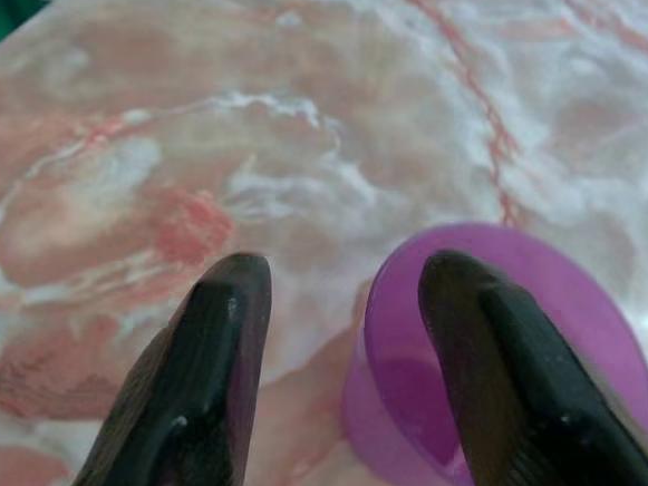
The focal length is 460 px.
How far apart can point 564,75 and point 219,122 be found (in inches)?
10.37

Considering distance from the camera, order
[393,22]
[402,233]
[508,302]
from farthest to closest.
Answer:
[393,22] > [402,233] > [508,302]

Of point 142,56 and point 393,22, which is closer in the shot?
point 142,56

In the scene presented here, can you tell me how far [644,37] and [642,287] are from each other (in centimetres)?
28.3

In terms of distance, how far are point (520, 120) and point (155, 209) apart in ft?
0.78

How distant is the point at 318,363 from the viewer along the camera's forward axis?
0.18 meters

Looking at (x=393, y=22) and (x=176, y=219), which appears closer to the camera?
(x=176, y=219)

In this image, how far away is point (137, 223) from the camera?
0.21 metres

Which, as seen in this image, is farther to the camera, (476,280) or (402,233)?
(402,233)

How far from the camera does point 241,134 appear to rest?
25.0cm

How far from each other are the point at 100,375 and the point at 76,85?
0.17 metres

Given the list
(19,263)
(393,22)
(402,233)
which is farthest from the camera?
(393,22)

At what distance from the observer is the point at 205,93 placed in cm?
26.5

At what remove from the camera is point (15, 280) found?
182mm

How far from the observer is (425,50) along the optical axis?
331 mm

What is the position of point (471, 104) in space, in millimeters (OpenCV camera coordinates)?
(98, -92, 303)

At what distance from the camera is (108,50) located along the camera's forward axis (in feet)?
0.90

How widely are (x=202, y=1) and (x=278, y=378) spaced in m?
0.28

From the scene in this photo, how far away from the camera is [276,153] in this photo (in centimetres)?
24.7

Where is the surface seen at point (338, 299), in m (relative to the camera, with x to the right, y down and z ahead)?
(0.006, 0.025, 0.202)

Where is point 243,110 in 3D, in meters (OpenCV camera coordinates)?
(-0.047, -0.076, 0.261)

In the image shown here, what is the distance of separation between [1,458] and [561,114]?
354mm

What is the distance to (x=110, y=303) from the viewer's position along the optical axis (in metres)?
0.18
